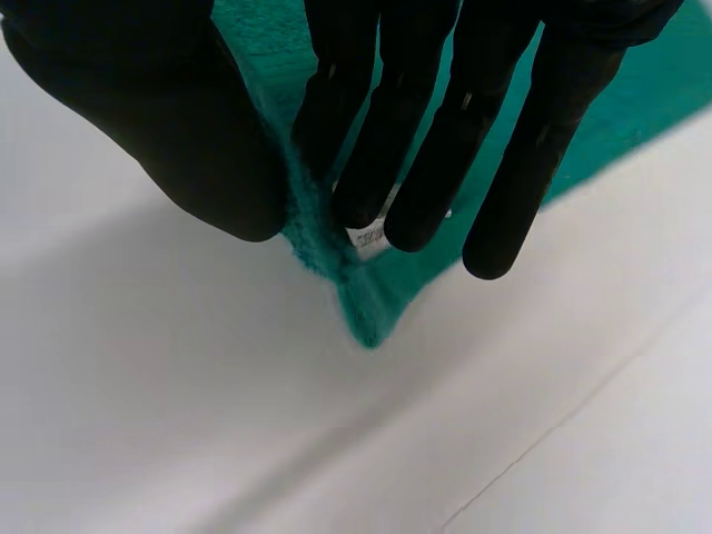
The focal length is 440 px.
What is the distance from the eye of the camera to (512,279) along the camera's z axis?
22.4cm

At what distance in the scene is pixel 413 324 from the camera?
20.5cm

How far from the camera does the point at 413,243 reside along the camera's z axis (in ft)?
0.46

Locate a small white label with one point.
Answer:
(367, 238)
